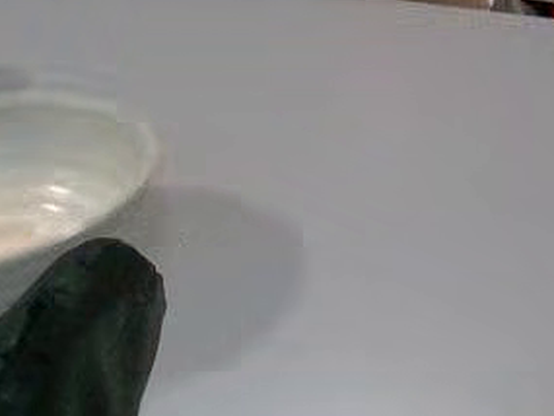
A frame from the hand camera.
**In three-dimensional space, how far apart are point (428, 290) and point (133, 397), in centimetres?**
About 25.5 cm.

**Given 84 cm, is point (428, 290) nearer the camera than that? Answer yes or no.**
Yes.

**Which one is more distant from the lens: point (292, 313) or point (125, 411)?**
Point (292, 313).

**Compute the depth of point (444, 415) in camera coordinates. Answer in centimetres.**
About 27.4 cm.

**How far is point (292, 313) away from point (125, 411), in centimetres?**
About 24.0 cm.

